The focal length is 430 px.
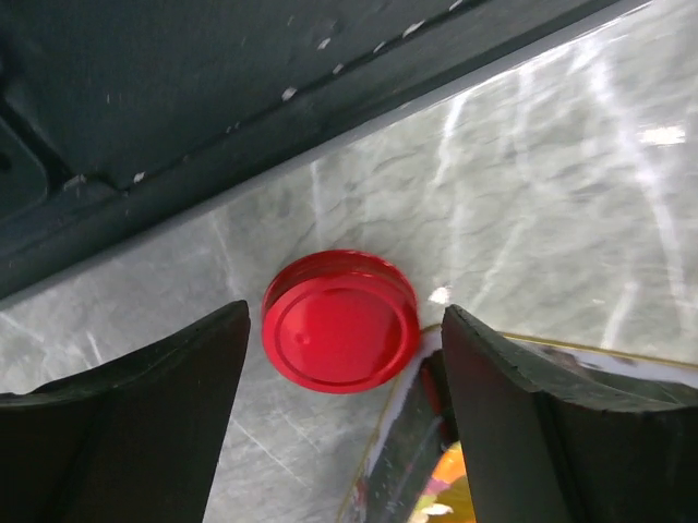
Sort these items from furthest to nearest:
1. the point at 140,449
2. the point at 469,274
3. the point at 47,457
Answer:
the point at 469,274 → the point at 140,449 → the point at 47,457

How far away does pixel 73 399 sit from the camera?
0.202 ft

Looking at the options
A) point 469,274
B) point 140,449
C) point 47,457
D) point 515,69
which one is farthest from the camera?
point 469,274

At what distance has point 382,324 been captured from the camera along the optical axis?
168 millimetres

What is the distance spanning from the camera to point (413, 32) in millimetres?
127

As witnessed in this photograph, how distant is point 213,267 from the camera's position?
6.44 inches

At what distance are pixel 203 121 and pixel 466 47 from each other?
8.5cm

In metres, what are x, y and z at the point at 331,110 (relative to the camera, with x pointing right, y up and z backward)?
(-0.009, 0.048, -0.138)

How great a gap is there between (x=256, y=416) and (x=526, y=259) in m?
0.143

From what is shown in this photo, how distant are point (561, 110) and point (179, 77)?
0.402 ft

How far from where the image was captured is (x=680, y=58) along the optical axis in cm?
13.6

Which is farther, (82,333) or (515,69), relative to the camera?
(82,333)

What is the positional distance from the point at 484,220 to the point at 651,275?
0.263ft

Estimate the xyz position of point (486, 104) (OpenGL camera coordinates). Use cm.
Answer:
(4.2, 5.1, -13.9)

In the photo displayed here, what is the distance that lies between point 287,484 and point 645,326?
0.647ft

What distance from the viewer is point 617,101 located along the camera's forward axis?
5.58 inches

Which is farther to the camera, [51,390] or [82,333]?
[82,333]

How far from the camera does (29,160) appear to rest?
5.11 inches

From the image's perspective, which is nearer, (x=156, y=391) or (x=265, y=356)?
(x=156, y=391)

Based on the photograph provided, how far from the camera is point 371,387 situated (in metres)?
0.182

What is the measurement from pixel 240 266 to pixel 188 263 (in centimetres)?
2.0

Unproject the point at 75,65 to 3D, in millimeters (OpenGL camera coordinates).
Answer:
(-83, 57, -124)

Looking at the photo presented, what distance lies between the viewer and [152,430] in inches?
3.22
